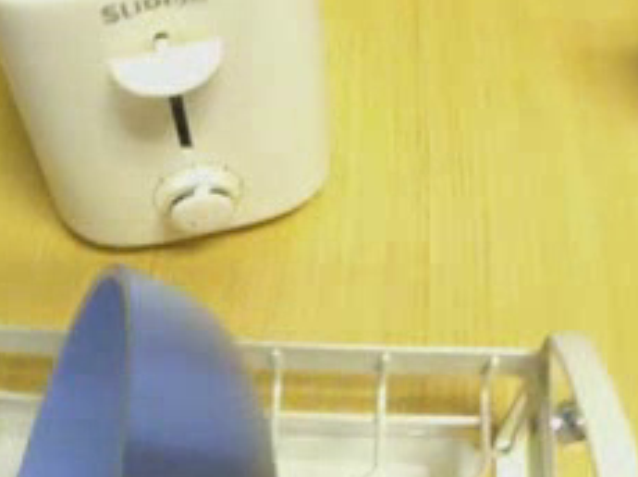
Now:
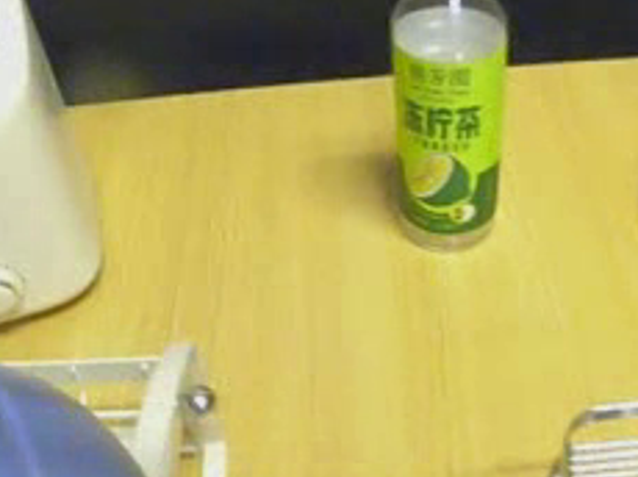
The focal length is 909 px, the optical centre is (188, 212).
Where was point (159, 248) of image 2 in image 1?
[395, 146]
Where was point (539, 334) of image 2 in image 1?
out of view
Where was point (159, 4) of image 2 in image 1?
out of view
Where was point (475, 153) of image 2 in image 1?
out of view
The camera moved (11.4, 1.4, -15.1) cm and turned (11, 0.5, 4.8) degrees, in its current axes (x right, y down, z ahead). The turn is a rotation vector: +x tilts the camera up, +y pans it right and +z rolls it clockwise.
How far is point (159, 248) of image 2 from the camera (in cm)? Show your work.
Same point in image 1: (395, 146)
Lens distortion: too large to triangulate
Estimated depth ≈ 58.3 cm
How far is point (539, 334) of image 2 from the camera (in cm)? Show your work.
Same point in image 1: out of view, so can't triangulate
Estimated depth ≈ 46.7 cm
